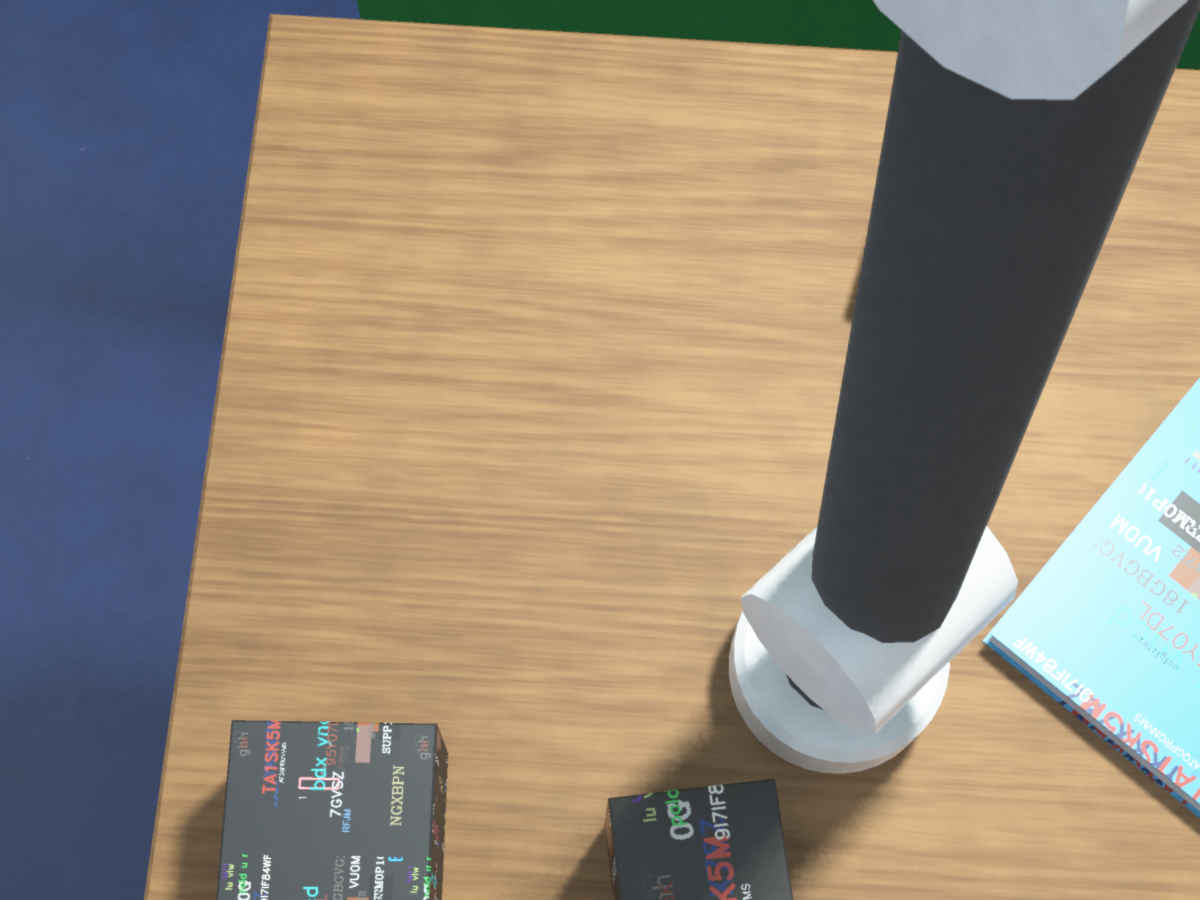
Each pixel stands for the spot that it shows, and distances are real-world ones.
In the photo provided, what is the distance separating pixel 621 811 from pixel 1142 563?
0.844 ft

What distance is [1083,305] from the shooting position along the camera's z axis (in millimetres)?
809

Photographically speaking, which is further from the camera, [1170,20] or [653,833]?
[653,833]

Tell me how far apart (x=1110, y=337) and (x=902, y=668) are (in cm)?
26.7

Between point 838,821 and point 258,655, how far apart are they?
25.2 centimetres

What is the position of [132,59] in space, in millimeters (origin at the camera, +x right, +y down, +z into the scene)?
(-505, -422, 1919)

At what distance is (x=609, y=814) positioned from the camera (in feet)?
2.16

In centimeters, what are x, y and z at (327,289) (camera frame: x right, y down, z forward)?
(-12.4, -7.3, 80.6)

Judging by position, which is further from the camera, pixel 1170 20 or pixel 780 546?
pixel 780 546

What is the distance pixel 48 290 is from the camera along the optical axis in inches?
71.93

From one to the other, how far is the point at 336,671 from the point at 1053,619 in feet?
0.99

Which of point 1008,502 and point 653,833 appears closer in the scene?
point 653,833

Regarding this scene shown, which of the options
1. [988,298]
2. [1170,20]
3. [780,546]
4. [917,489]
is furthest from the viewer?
[780,546]

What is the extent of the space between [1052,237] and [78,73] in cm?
172.7

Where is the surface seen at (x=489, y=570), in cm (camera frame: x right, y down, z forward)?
(-4.7, 5.2, 76.3)

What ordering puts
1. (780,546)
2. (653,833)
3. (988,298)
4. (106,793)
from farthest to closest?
(106,793)
(780,546)
(653,833)
(988,298)

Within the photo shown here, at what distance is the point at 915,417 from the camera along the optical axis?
43.9cm

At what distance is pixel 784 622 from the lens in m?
0.61

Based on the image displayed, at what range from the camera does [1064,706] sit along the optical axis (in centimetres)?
74.6

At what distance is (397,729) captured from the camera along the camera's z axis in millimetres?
672

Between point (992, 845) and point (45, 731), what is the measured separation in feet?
3.85

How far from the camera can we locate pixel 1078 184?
33.8 centimetres

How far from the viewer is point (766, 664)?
2.347ft
